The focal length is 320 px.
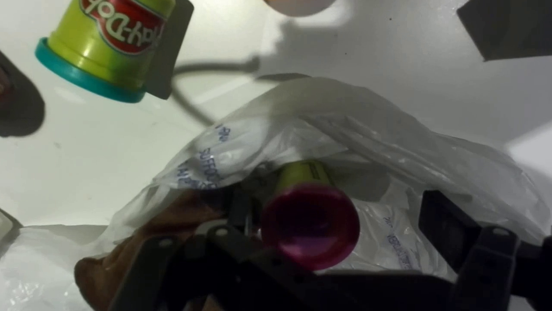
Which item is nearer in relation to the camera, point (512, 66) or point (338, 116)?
point (338, 116)

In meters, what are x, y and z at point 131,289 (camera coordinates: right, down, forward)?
(-0.040, 0.036, 0.087)

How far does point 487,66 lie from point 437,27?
0.126 feet

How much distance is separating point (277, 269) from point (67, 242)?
0.702ft

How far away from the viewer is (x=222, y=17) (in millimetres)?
176

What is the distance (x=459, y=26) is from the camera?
0.572 ft

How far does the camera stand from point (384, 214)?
0.213 metres

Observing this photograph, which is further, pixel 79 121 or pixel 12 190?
pixel 12 190

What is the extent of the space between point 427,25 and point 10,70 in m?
0.246

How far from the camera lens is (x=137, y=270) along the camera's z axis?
0.094 m

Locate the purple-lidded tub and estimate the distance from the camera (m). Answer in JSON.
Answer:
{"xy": [310, 220], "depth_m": 0.166}

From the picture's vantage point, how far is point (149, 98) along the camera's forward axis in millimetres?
195

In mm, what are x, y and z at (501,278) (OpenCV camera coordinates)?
(60, 32, 85)

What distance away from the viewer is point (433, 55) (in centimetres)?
18.0

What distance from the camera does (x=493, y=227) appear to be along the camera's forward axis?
0.118 metres

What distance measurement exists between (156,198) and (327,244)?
96 mm

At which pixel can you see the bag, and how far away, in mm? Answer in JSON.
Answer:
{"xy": [379, 116], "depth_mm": 151}

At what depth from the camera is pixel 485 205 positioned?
152 mm

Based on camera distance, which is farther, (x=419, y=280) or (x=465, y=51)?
(x=465, y=51)
